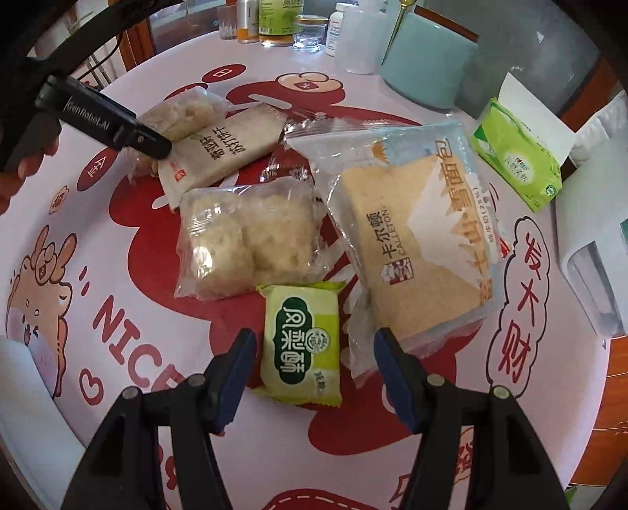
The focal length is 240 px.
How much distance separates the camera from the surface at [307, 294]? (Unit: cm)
12.2 centimeters from the camera.

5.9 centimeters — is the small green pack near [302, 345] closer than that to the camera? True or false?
False

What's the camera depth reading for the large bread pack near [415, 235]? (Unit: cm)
11.2 centimeters or so.

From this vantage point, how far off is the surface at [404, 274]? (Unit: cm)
The depth is 11.2 centimeters.

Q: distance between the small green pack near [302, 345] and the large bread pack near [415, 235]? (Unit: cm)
About 7.9 centimeters, straight-line.

